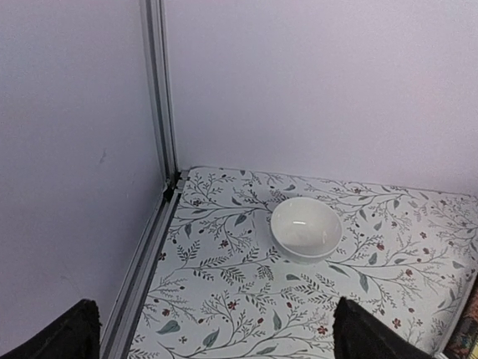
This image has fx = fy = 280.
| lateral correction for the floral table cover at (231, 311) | right |
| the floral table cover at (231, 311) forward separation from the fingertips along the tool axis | 19.6 centimetres |
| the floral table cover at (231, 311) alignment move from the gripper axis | 2.2 centimetres to the right and 25.5 centimetres down |
